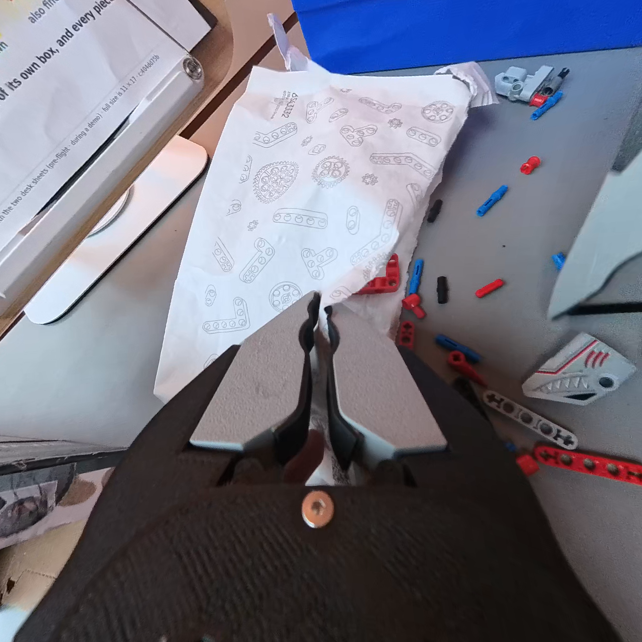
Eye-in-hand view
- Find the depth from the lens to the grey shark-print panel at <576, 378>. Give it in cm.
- It's 12.2 centimeters away.
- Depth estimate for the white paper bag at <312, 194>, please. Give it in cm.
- The camera is 14.9 centimeters from the white paper bag at <312, 194>.
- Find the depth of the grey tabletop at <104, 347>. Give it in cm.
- About 21.2 centimeters.
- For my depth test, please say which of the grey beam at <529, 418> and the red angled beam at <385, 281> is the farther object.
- That would be the red angled beam.
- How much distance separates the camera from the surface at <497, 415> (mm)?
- 134 millimeters from the camera.
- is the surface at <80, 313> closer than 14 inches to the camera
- yes
